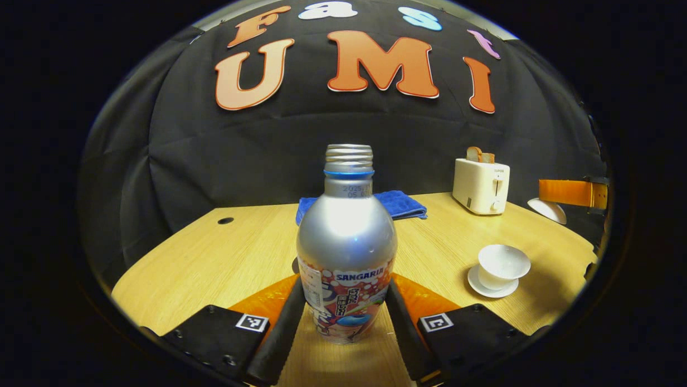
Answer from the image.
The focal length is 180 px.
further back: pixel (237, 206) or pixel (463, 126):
pixel (237, 206)
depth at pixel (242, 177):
55 centimetres
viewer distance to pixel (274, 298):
10 centimetres
